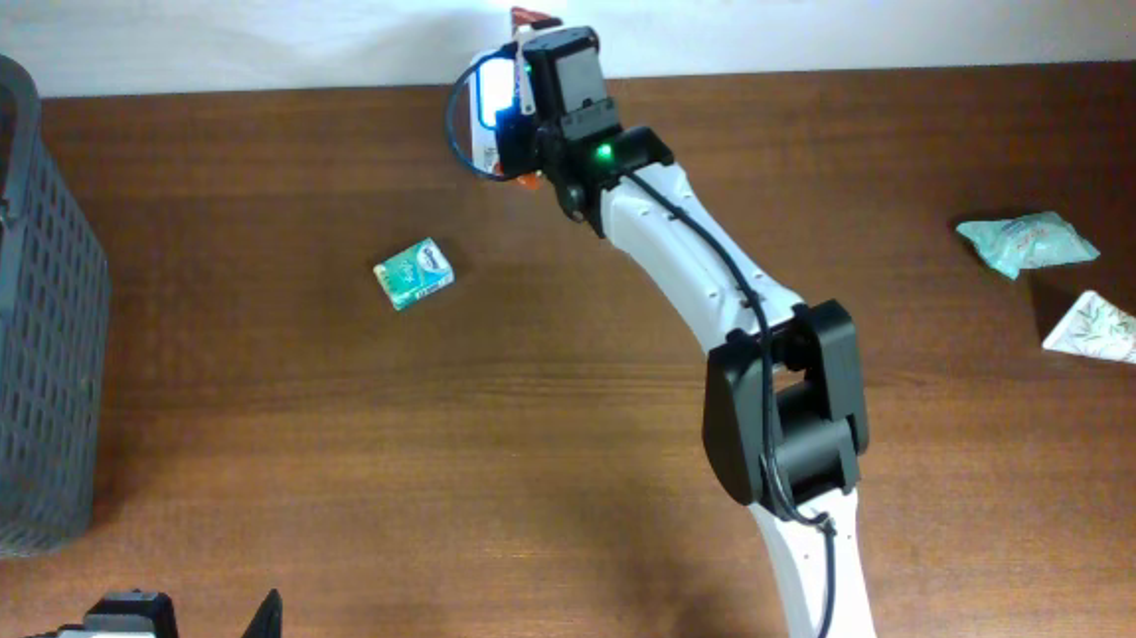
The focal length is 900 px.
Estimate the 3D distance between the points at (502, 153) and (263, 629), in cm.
48.4
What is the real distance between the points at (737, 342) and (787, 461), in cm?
8.8
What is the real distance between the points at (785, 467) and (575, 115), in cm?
32.4
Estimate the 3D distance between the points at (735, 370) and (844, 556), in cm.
17.8
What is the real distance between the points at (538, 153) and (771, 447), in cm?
36.6
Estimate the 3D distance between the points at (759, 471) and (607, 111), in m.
0.322
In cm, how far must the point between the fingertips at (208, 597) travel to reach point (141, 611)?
4.8
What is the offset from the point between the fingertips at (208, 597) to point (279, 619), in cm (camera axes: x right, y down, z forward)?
5.2, 1.1, -1.4
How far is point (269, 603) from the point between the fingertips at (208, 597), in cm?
5.6
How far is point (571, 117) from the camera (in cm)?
72.3
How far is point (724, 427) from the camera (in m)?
0.588
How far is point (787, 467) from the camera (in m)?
0.582
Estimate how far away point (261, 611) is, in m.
0.582
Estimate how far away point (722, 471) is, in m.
0.626
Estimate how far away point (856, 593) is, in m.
0.636
